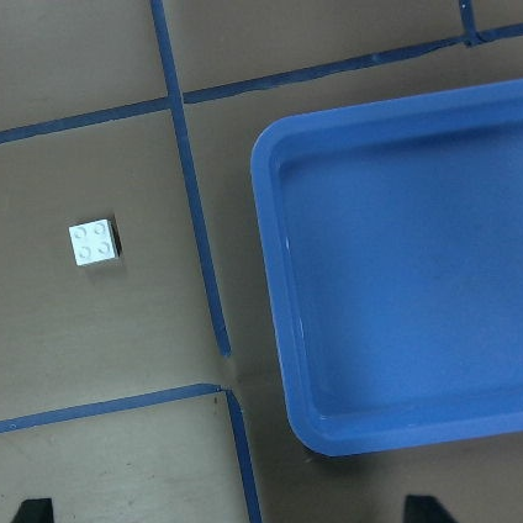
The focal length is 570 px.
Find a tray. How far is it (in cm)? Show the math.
Position in the image: (418, 216)
Edge pixels: (411, 97), (459, 438)
Span in the image = √((459 − 411)² + (438 − 97)²) = 344 px
Physical span ≈ 26.6 cm
Distance = focal length × physical span / span in the image = 570 × 26.6 / 344 = 44.1 cm
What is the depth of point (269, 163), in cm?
45.0
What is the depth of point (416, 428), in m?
0.443
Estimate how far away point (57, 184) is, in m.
0.487
